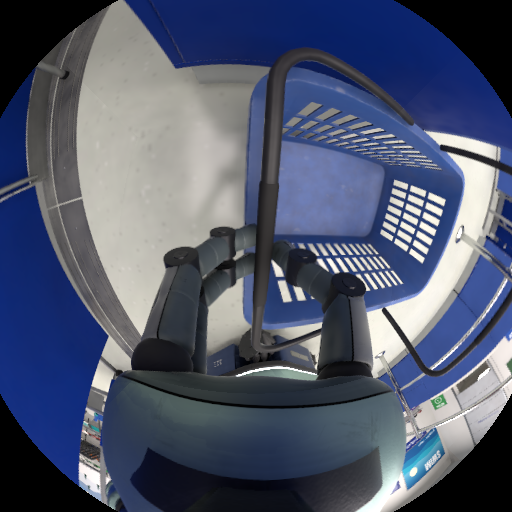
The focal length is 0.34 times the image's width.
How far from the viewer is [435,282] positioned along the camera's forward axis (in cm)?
74.2

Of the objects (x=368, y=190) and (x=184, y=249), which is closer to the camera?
(x=184, y=249)

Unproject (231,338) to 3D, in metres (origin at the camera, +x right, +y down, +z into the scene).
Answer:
(-0.094, 0.318, 0.620)

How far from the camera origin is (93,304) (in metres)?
0.46

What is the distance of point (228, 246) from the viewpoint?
99 mm

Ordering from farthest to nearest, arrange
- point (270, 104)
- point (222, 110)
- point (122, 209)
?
point (122, 209) > point (222, 110) > point (270, 104)

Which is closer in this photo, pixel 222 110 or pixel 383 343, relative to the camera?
pixel 222 110

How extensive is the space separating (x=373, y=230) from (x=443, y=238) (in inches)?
8.74

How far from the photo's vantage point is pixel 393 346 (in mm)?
1222

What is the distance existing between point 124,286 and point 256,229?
1.752 ft

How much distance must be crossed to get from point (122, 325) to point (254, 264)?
73.2 centimetres

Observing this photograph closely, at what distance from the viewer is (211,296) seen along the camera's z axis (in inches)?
3.78

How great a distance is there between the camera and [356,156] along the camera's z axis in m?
0.32

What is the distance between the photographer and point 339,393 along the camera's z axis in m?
0.03

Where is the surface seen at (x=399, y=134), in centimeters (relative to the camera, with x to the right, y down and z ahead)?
(17.9, -15.2, 12.8)

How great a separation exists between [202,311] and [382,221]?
503mm

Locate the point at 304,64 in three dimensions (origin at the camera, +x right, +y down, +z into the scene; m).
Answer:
(0.066, -0.262, 0.128)

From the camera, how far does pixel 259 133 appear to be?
10.9cm

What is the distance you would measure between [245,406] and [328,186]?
42.0 cm

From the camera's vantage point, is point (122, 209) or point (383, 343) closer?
point (122, 209)

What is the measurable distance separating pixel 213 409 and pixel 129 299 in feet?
2.01

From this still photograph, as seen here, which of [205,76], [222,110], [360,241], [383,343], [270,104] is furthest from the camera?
[383,343]

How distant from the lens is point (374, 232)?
0.42 m
